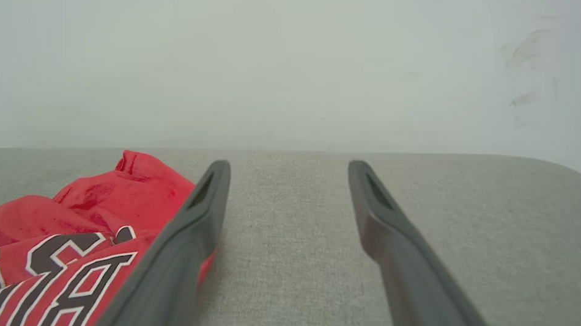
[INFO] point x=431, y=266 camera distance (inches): 2.7
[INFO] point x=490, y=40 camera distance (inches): 20.1
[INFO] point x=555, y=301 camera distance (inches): 8.5
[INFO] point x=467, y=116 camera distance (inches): 22.8
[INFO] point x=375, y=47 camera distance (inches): 21.1
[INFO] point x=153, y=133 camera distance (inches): 26.2
